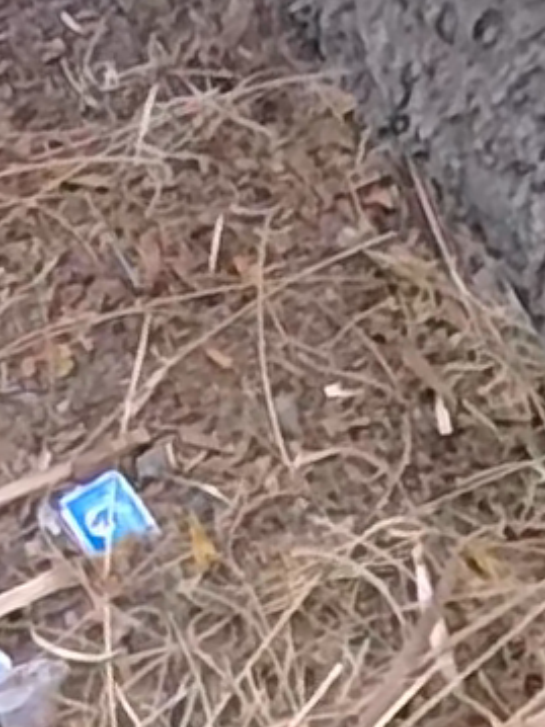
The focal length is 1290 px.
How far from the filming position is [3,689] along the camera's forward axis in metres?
0.905

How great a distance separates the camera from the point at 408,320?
1.142m

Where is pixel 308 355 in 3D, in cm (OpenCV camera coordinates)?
(3.0, -0.5, 111.2)

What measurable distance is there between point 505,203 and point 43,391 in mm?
430

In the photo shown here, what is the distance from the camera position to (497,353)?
1.134m

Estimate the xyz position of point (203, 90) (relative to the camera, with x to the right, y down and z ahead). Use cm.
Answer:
(-6.5, -24.5, 121.3)

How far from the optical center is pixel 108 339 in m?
1.098

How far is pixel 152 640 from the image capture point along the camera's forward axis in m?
0.951

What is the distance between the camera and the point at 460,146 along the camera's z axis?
1.164 meters

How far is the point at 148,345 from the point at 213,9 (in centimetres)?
34.8

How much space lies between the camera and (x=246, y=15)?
1250 millimetres

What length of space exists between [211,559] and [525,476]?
0.259m

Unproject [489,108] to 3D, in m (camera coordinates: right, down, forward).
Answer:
(0.175, -0.206, 1.123)

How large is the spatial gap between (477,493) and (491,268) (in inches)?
9.67

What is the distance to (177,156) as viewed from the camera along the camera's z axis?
1189 mm

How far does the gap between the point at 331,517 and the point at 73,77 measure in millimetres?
501

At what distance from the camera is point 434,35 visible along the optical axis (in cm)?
114.9
